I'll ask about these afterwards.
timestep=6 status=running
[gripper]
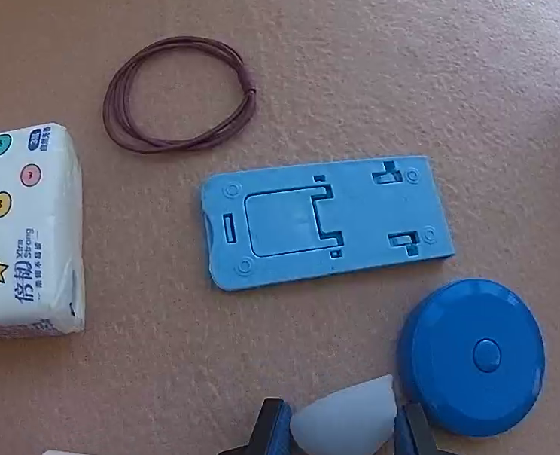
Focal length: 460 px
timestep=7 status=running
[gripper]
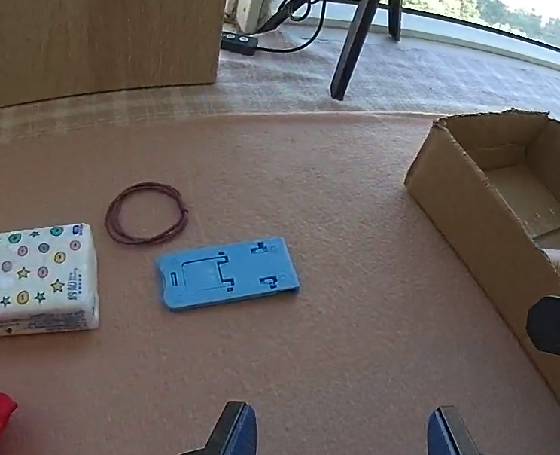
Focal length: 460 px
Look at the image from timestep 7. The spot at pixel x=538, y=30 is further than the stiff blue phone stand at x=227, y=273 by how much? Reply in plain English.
38.5 cm behind.
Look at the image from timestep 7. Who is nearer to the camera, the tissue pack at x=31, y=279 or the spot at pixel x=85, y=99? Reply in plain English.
The tissue pack at x=31, y=279 is closer to the camera.
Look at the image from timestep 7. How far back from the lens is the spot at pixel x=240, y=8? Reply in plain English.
Roughly 46.3 cm.
